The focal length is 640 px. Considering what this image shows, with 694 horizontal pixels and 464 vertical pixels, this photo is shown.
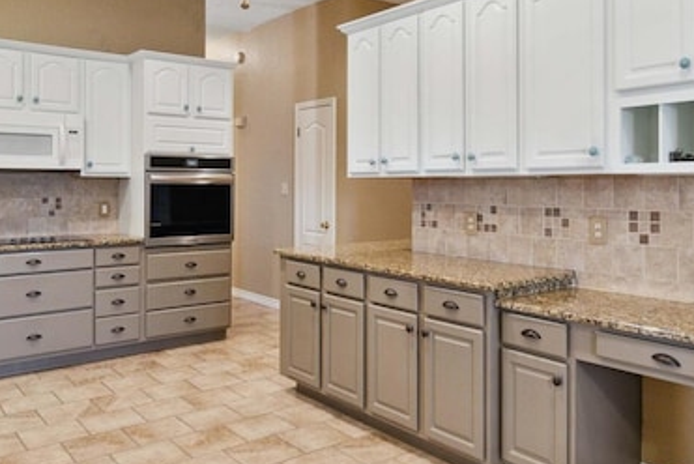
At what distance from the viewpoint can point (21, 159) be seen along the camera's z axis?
4.70m

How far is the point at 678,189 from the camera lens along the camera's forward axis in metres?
2.68

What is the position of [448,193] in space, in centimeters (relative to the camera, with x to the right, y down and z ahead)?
(61, -23, 382)

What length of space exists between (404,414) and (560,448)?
865 millimetres

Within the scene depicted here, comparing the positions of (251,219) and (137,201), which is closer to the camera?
(137,201)

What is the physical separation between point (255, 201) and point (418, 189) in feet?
11.1

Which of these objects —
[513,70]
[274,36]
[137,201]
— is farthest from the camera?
[274,36]

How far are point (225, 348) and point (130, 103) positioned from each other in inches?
83.3

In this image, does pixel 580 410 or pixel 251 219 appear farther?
pixel 251 219

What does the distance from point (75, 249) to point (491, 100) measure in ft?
10.5

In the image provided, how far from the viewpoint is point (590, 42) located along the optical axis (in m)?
2.66

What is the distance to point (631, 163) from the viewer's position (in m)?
2.57

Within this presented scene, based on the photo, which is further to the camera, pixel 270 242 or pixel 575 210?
pixel 270 242

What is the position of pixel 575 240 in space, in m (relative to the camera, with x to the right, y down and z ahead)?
(1.12, 0.04, 3.10)

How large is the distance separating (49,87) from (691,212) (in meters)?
4.36

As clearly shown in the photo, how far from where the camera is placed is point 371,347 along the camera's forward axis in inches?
134

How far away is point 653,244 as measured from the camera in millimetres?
2772

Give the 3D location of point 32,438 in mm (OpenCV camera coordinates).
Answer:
(-1646, 1083, 3468)

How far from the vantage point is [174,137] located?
5141mm

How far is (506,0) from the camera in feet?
9.87

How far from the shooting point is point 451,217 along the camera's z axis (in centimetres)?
379

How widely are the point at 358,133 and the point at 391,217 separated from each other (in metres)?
2.19

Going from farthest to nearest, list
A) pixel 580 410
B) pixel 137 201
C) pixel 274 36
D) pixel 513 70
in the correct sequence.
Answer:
1. pixel 274 36
2. pixel 137 201
3. pixel 513 70
4. pixel 580 410
